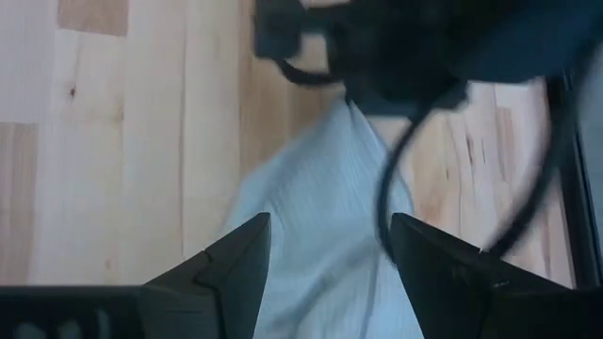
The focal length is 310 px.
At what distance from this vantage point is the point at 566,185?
1.244ft

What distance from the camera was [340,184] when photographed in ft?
0.93

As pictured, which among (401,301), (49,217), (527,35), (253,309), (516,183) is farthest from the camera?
(516,183)

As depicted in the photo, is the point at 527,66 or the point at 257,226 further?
the point at 527,66

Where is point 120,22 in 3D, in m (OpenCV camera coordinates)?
(-0.145, -0.118, 0.240)

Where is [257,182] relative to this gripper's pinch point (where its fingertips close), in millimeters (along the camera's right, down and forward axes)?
(-49, -9, 148)

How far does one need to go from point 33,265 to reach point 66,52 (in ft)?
0.50

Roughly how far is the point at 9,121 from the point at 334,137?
24.3 centimetres

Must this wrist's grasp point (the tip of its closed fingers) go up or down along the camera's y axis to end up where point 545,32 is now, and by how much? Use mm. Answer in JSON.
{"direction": "up", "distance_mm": 68}

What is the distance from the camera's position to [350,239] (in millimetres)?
277

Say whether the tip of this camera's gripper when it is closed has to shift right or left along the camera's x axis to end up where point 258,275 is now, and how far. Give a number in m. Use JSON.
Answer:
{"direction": "left", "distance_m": 0.023}

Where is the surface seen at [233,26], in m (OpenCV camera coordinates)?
(-0.062, -0.128, 0.270)

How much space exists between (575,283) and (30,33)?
593 millimetres

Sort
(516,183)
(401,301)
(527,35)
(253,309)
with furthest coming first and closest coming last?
(516,183) > (401,301) > (527,35) > (253,309)

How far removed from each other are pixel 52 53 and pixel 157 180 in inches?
4.68

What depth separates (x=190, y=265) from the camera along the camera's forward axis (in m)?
0.07

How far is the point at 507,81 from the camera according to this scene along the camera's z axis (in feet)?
0.43

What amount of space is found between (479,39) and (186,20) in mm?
235

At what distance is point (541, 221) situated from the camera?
361mm

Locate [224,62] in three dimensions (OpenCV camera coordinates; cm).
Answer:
(-6.8, -9.3, 26.3)

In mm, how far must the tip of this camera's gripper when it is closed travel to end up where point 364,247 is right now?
184

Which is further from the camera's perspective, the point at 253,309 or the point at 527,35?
the point at 527,35

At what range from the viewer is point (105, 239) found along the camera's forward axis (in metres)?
0.22

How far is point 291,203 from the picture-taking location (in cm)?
26.4

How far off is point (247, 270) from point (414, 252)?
1.87 inches

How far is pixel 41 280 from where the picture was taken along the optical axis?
20.1cm

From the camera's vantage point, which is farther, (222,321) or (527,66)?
(527,66)
